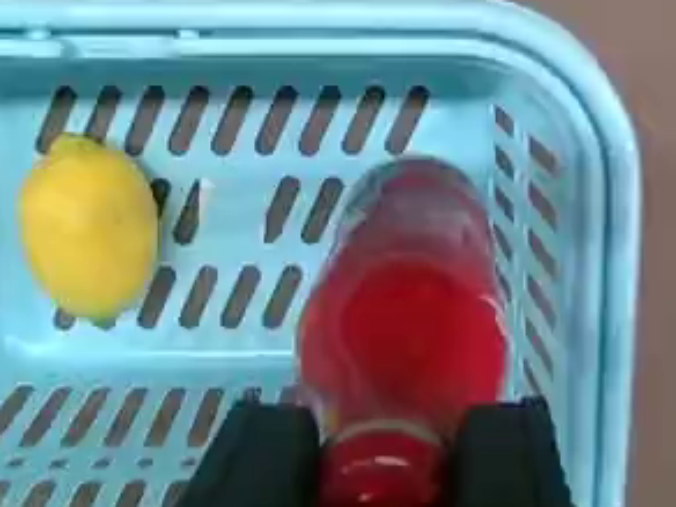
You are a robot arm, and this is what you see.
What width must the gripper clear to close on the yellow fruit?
Looks like 6.2 centimeters.
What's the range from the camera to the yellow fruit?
Maybe 39.7 centimeters.
